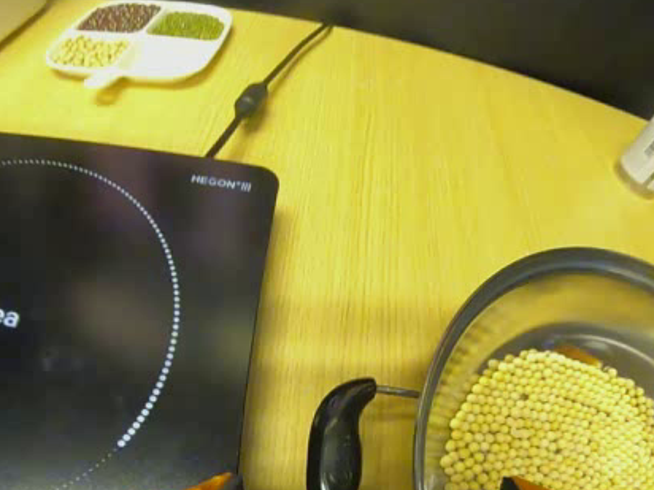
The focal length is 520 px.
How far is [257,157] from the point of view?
1.213 feet

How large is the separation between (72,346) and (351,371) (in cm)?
14.9

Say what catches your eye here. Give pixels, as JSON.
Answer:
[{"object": "thin black power cord", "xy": [257, 91]}]

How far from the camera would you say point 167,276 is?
23.4 centimetres

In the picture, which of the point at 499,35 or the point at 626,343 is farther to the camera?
the point at 499,35

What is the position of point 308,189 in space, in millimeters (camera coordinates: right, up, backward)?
(-13, 45, -358)

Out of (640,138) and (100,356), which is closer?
(100,356)

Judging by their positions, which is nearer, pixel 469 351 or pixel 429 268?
pixel 469 351

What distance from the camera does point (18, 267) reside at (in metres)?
0.215

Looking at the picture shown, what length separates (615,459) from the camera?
9.91 inches

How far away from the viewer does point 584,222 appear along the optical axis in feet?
1.331

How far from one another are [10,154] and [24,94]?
15.2 centimetres

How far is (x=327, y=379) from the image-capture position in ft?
0.874

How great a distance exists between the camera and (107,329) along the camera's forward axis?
210mm

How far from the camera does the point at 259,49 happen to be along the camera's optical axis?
0.457m

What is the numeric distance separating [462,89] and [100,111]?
1.131ft

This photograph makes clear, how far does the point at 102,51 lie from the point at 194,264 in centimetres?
29.3

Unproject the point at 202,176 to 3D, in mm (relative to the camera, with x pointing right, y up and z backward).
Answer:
(-70, 44, -278)
